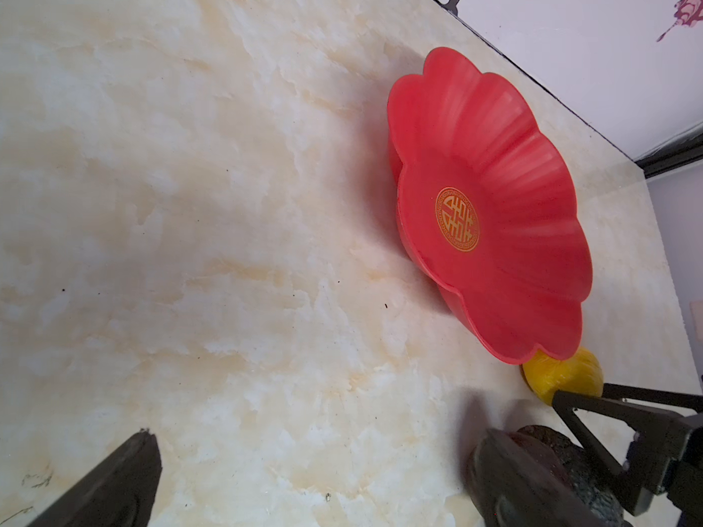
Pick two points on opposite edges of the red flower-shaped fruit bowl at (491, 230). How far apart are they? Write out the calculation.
True span ≈ 23.9 cm
Edge pixels: (448, 48), (522, 362)
Span in the image = √((522 − 448)² + (362 − 48)²) = 323 px
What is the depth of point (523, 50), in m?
0.497
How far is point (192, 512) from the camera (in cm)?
16.2
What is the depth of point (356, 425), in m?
0.216
